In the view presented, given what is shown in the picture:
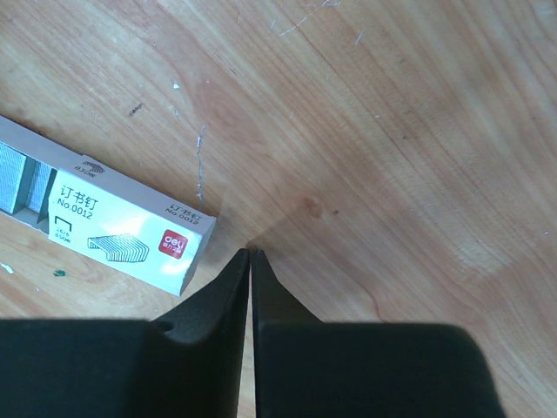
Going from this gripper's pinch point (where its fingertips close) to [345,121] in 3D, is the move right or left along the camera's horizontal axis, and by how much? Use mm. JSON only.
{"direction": "right", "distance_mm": 33}

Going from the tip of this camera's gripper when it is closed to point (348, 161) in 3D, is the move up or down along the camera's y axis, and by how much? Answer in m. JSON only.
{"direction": "up", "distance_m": 0.035}

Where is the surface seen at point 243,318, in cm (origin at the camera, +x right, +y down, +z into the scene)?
(-0.8, 2.3, 8.0)

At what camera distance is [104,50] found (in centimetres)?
11.9

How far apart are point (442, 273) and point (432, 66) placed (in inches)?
3.10

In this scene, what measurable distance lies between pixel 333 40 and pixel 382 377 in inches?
4.12

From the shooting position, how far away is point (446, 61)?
0.371 feet

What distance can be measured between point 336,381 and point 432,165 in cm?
11.3

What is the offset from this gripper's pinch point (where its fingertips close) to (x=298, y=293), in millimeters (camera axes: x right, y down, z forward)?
(19, 17, 10)

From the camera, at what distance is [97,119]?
13.0cm

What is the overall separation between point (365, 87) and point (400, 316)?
0.317 ft

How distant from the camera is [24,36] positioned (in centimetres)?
11.8

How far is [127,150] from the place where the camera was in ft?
0.440

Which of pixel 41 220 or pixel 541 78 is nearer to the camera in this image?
pixel 541 78

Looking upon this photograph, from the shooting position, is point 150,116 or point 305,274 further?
point 305,274

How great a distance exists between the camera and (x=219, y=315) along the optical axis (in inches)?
3.18

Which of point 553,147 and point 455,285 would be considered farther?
point 455,285

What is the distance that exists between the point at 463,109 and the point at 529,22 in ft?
0.091

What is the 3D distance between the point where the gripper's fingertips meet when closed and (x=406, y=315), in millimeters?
71

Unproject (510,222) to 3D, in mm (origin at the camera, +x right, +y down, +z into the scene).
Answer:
(83, 5, 136)

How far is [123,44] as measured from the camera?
0.117m

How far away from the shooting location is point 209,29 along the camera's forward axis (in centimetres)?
11.4

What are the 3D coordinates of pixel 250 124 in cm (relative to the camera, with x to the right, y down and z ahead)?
(-1.0, -2.9, 12.7)

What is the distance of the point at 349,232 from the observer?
14.3 cm

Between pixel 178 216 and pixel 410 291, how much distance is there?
0.097m
